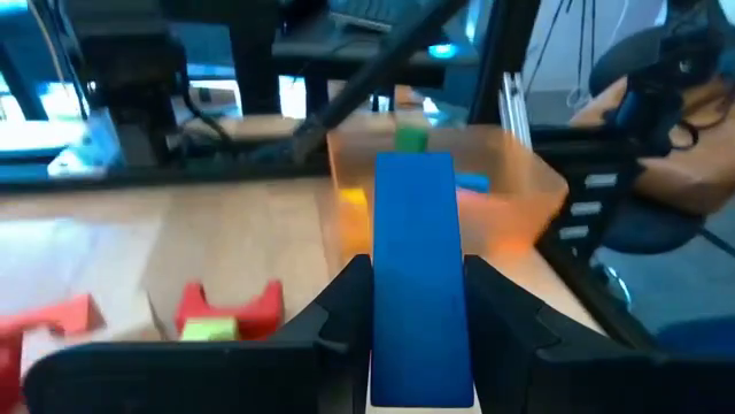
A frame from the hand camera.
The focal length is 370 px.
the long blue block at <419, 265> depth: 99 mm
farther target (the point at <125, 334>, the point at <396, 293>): the point at <125, 334>
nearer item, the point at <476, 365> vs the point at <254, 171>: the point at <476, 365>
